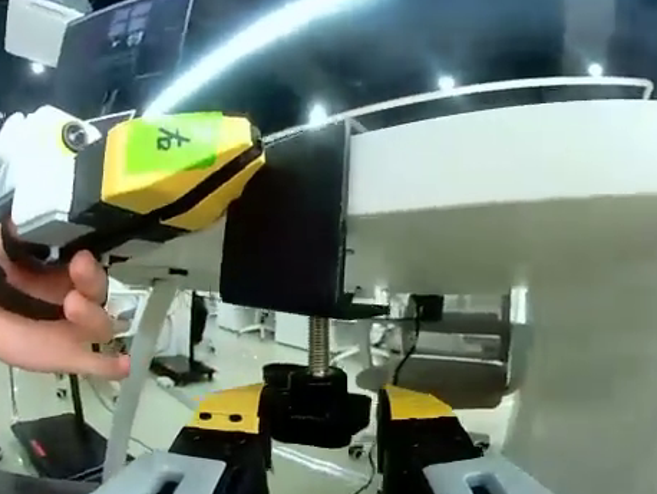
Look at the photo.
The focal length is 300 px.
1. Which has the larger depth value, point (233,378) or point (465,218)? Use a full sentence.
When point (233,378) and point (465,218) are compared by camera distance, the farther is point (233,378).
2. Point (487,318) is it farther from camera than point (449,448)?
Yes
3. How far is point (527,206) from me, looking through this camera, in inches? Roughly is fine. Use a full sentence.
The depth of point (527,206) is 2 inches.
